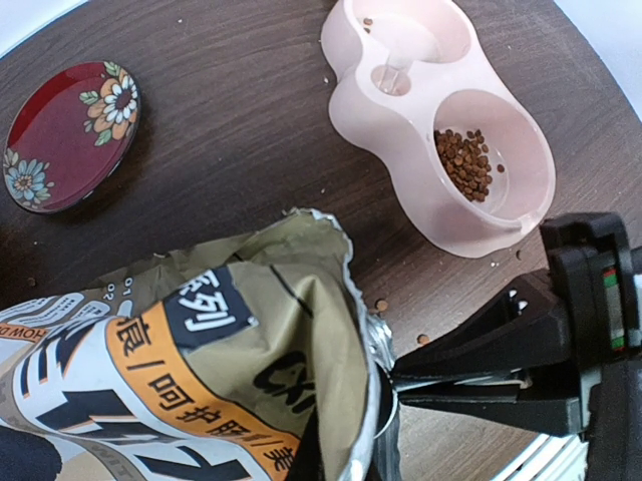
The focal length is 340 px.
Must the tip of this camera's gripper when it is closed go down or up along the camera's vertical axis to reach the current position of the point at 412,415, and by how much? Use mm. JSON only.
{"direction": "down", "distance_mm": 83}

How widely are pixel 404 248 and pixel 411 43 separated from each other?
22.1 centimetres

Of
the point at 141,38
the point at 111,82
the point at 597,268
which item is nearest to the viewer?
the point at 597,268

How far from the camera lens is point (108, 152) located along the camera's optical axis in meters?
0.239

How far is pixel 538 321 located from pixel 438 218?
0.534ft

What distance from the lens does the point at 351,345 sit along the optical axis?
7.5 cm

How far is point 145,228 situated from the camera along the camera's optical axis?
0.244 meters

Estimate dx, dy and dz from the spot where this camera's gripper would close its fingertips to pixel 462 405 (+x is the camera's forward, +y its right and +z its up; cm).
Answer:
(2.9, 5.4, -1.1)

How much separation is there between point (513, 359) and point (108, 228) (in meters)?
0.289

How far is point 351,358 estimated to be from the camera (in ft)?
0.238

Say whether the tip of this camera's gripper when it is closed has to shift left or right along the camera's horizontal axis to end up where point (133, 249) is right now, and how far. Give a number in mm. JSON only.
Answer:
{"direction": "left", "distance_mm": 158}

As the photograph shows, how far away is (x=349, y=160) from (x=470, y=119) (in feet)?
0.427

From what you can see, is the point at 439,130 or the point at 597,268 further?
the point at 439,130

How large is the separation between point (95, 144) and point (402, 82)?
10.69 inches

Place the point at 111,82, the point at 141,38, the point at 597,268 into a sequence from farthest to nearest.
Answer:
the point at 141,38, the point at 111,82, the point at 597,268

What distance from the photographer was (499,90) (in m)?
0.260

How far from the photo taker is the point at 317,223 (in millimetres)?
128

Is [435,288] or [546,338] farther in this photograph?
[435,288]

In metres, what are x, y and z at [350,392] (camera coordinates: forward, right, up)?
(0.070, 0.005, -0.031)

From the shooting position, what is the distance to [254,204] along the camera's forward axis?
261 mm

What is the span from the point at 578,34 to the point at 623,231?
591mm

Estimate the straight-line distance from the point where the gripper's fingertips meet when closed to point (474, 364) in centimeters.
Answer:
6.0

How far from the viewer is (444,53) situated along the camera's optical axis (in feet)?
0.984

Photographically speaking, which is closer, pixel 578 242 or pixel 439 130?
pixel 578 242

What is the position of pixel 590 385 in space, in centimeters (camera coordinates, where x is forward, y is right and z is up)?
(9.0, 9.4, -4.9)

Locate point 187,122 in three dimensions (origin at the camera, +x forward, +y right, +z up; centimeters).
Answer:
(26.4, -12.5, 11.2)

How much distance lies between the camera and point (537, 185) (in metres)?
0.262
